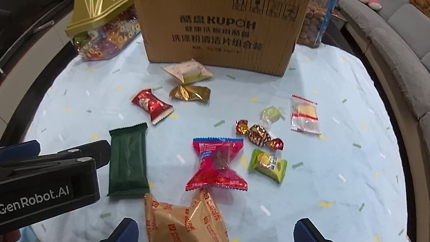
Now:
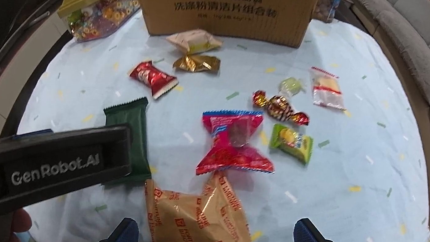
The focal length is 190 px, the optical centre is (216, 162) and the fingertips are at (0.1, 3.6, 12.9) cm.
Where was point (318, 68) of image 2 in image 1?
[298, 96]
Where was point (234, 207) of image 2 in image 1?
[215, 217]
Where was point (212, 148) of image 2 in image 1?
[199, 170]
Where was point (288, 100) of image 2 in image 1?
[266, 128]
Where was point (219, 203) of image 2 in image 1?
[203, 213]
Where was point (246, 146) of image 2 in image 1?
[226, 168]
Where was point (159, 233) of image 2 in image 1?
[155, 236]
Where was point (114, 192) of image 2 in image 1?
[118, 202]
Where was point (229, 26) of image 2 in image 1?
[220, 57]
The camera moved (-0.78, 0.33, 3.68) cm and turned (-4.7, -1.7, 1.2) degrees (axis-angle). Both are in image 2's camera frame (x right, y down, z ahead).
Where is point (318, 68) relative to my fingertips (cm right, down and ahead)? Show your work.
Same point in image 1: (298, 96)
Lens distortion: too large to triangulate
Depth by eye ≈ 20.5 cm
Right of the camera ≈ 13.6 cm
Down from the camera ≈ -12.5 cm
Offset = (right, down, depth) - fingertips = (13.6, -12.5, 20.5) - (0.1, 3.6, 12.9) = (13.5, -16.1, 7.6) cm
Between the fingers? no
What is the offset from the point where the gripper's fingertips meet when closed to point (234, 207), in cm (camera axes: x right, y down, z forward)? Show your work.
Same point in image 1: (215, 217)
Lens distortion: small
With the camera's turn undone = (215, 217) rotated by (4.7, 1.7, -1.2) degrees = (222, 200)
Parallax in x = 222 - 234 = -12 px
Pixels from centre = 222 - 216 = 6 px
Depth = (focal length × move right - pixels from centre × move ahead) / parallax = (190 × (-0.78) - 6 × 3.68) / (-12) = (-148.2 - 22.08) / (-12) = -170.28 / (-12) = 14.2 cm
Right of the camera = (x - centre x) × depth / focal length = (234 - 216) × 14.2 / 190 = 1.3 cm
Down from the camera = (y - centre y) × depth / focal length = (207 - 162) × 14.2 / 190 = 3.4 cm
Offset = (right, down, depth) - fingertips = (1.3, 3.4, 14.2) - (0.1, 3.6, 12.9) = (1.2, -0.2, 1.3) cm
Between the fingers? maybe
